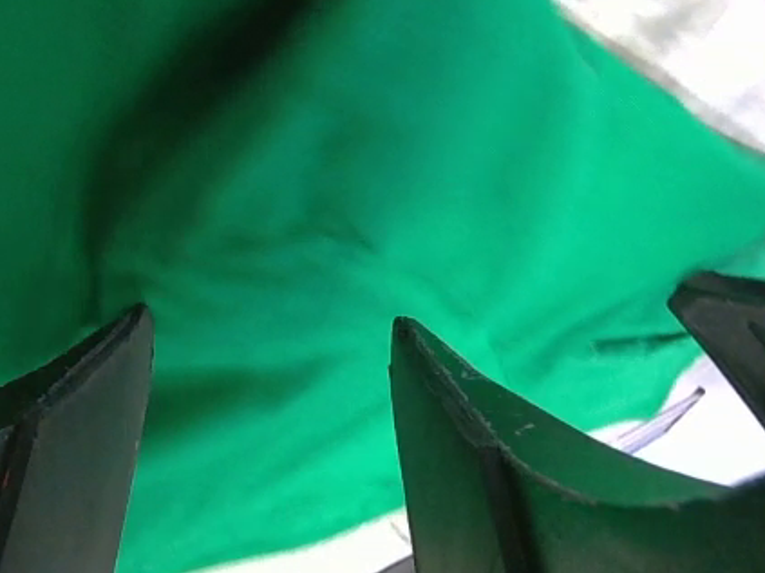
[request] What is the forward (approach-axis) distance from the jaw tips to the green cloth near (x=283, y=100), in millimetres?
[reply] Around 27 mm to go.
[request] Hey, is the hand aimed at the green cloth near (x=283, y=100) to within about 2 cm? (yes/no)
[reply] no
